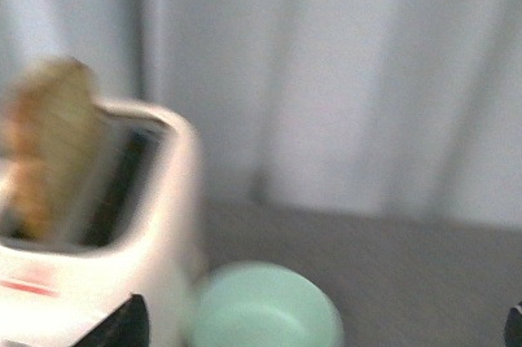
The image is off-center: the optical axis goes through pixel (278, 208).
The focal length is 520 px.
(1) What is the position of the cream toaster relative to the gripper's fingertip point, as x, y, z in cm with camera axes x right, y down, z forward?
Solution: -14.6, 2.6, 15.8
